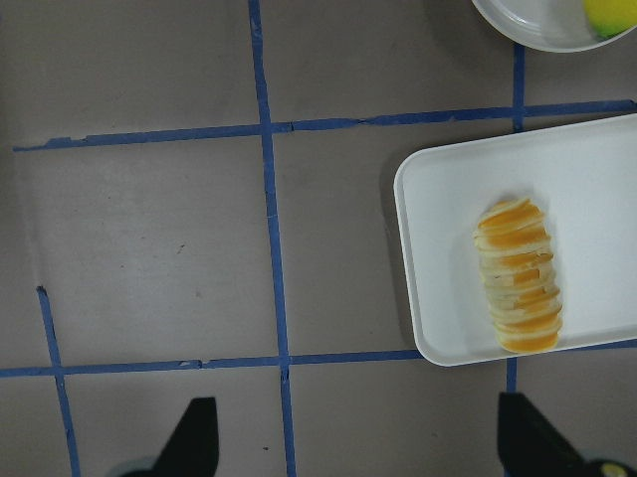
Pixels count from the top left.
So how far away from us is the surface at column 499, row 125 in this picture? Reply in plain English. From the viewpoint of this photo, the surface at column 499, row 125 is 43.4 cm away.
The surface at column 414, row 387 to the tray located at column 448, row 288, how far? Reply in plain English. A straight line from the surface at column 414, row 387 to the tray located at column 448, row 288 would be 11.4 cm long.
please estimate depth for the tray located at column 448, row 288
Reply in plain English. Measured from the camera, the tray located at column 448, row 288 is 46.6 cm away.
